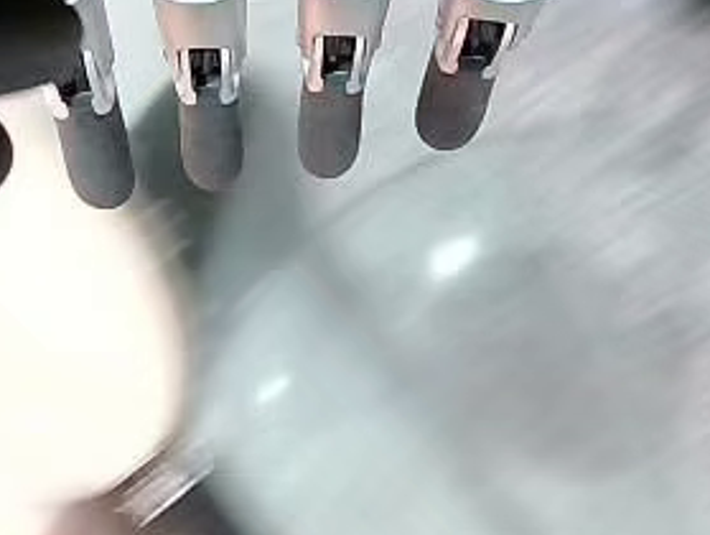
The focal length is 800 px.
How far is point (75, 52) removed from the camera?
0.06 meters

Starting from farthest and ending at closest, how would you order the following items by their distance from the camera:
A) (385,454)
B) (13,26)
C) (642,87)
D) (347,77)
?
(385,454) > (642,87) > (347,77) > (13,26)

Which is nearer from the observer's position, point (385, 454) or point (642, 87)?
point (642, 87)

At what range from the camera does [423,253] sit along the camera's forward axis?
0.74 meters

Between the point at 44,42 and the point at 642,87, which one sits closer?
the point at 44,42

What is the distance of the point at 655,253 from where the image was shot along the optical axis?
0.66m

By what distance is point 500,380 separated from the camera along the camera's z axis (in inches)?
29.62

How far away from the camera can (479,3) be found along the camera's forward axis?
0.15 meters

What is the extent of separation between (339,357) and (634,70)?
1.196ft

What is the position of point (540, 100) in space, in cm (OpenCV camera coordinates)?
(13.9, -12.6, 65.7)

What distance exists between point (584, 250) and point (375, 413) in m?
0.27

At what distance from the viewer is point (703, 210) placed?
2.093ft

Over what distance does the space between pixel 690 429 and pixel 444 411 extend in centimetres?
21.1

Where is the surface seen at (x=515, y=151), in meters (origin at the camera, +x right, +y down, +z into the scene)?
(0.125, -0.091, 0.678)

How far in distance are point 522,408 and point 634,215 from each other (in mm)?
203

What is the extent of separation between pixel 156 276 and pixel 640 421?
0.51m

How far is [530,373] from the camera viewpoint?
0.74 meters

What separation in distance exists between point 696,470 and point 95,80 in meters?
0.69

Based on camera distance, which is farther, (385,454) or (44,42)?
(385,454)

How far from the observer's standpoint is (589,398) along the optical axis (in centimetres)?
72.5

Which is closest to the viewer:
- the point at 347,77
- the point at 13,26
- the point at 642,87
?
the point at 13,26

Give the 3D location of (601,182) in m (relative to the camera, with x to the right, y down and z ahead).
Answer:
(0.187, -0.063, 0.660)

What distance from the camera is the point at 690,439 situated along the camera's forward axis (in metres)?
0.70
